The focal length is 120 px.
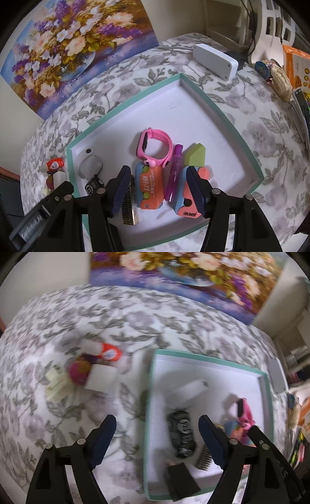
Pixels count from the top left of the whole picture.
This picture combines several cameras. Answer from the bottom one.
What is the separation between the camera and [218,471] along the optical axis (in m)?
0.15

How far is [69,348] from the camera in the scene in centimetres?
20.7

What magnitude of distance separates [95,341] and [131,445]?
201 mm

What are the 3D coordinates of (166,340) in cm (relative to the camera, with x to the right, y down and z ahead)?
(2.4, -7.5, 24.0)

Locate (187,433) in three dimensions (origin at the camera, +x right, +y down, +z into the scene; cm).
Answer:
(4.4, 7.4, 15.0)

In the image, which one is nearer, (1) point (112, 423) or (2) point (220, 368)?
(1) point (112, 423)

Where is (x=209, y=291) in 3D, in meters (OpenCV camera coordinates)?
(0.162, -0.267, 0.284)

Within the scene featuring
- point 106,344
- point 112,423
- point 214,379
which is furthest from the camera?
point 214,379

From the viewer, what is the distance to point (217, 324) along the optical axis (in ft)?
0.95

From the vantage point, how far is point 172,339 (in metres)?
0.24

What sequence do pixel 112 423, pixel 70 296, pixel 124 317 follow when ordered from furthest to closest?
pixel 70 296 > pixel 124 317 > pixel 112 423

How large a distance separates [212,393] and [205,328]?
16.6cm

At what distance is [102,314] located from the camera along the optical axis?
0.817 feet

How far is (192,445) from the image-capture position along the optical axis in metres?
0.15

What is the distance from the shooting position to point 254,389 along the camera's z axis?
0.753 feet

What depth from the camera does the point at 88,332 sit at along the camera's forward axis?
0.23m

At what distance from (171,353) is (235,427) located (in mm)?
169

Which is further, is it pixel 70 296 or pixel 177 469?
pixel 70 296

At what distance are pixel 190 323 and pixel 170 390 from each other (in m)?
0.18

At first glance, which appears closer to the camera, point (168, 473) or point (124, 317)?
point (168, 473)

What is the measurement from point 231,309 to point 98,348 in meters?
0.41

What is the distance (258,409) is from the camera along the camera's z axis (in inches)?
8.33

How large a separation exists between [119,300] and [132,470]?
1.243 ft
